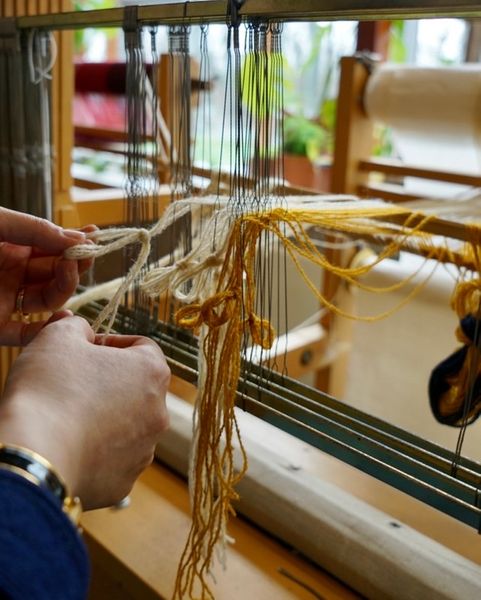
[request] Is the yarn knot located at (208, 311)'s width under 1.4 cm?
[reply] No.
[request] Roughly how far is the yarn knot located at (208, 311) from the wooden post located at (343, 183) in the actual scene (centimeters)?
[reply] 116 cm
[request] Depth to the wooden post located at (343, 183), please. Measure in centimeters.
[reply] That's 224 cm.
